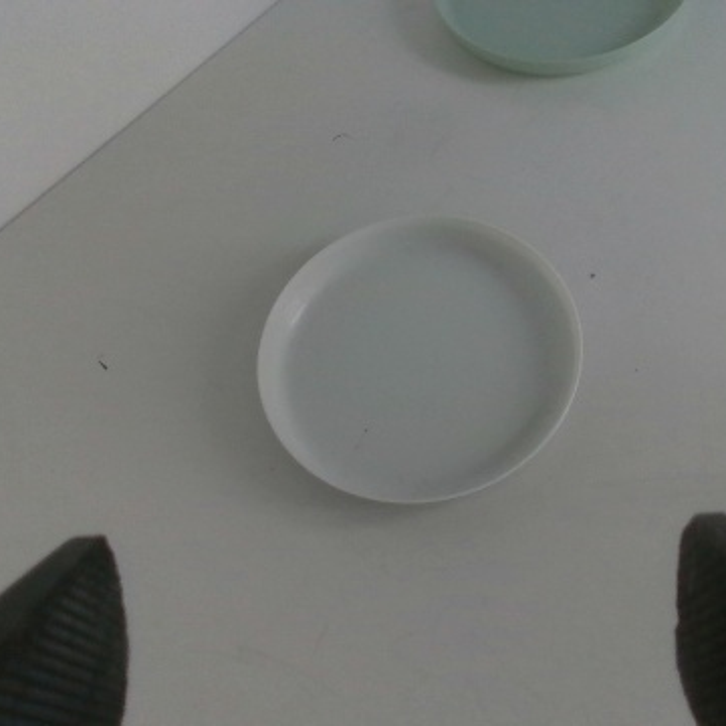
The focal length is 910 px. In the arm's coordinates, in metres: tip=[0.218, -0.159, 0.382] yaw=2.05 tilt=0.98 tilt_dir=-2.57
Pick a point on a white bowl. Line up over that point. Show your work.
White bowl: at (416, 359)
Spot straight below the gripper: below the picture
Gap right in the picture ≈ -0.029 m
Gap up in the picture ≈ 0.267 m
Picture right, in the arm's axes = (cos(yaw), sin(yaw)) = (cos(2.05), sin(2.05)) = (-0.461, 0.887)
Picture up, in the arm's axes = (-sin(yaw), cos(yaw)) = (-0.887, -0.461)
Move = gap right × picture right + gap up × picture up = -0.029 × (-0.461, 0.887) + 0.267 × (-0.887, -0.461) = (-0.223, -0.149) m
Target = tip + move = (0.218, -0.159) + (-0.223, -0.149) = (-0.005, -0.308) m
Distance to move = √((-0.223)² + (-0.149)²) = 0.268 m
Already lined up (within 0.02 m)? 0.268 ≥ 0.02, so no
